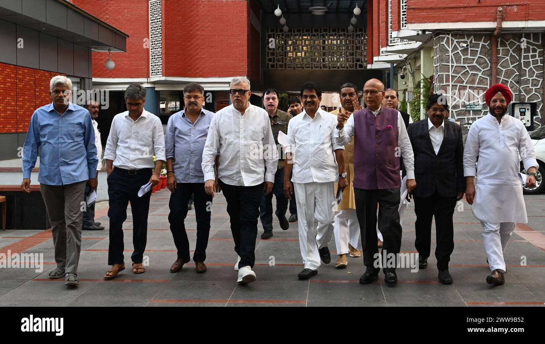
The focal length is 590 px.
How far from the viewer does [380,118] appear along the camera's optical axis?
5.69 metres

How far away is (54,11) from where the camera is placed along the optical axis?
16016mm

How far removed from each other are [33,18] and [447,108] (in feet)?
40.6

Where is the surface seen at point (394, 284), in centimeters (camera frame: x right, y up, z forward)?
(116, -107, 560)

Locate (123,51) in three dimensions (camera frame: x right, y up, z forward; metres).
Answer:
(-5.47, 4.44, 21.59)

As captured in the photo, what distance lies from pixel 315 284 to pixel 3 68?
43.2 ft

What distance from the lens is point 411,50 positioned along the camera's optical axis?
21266 millimetres

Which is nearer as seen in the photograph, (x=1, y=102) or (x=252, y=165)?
(x=252, y=165)

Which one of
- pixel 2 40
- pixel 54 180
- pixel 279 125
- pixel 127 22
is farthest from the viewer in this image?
pixel 127 22

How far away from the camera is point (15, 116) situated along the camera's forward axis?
655 inches

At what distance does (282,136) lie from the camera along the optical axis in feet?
22.9

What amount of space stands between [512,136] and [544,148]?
765 cm

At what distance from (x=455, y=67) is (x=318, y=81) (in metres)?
17.9

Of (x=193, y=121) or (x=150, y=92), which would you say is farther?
(x=150, y=92)

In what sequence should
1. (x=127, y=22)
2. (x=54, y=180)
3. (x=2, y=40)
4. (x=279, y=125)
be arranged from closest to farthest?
(x=54, y=180) < (x=279, y=125) < (x=2, y=40) < (x=127, y=22)

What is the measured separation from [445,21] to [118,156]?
1286 centimetres

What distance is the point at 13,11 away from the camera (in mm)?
14164

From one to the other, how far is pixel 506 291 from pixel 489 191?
99 centimetres

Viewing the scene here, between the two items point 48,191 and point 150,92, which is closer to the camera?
point 48,191

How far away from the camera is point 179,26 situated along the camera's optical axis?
93.7 ft

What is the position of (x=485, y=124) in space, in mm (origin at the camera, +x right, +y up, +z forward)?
(2102, 474, 5816)

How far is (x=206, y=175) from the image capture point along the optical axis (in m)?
5.73

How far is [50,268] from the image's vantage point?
20.9 ft
